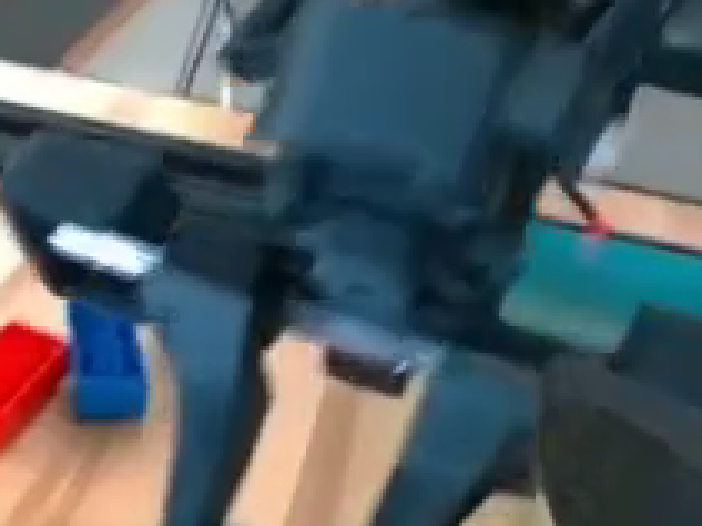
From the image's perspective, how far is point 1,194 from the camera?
254 millimetres

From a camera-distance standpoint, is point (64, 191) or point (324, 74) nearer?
point (324, 74)

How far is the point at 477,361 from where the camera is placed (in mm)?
233

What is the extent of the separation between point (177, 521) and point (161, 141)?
19.25 inches

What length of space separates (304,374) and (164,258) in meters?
0.284

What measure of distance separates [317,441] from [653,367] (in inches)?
10.74

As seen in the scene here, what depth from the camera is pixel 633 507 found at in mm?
96

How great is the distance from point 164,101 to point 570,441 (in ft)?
2.259

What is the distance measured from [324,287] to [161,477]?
21.6 centimetres

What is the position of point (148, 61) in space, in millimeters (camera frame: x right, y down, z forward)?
(-609, -601, 3150)

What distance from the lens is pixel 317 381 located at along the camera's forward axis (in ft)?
1.714

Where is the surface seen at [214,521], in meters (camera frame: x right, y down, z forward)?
(-0.030, 0.056, 0.236)

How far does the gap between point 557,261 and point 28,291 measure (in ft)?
0.881

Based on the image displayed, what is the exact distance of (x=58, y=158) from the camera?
0.258m

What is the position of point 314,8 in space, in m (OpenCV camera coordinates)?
(-0.008, -0.052, 0.220)

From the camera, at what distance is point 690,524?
8.9 centimetres

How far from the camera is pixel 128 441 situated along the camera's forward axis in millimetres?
456

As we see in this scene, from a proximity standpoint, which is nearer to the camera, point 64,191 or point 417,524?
point 417,524

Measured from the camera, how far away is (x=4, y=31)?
3163 millimetres

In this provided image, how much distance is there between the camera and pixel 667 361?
0.749 feet
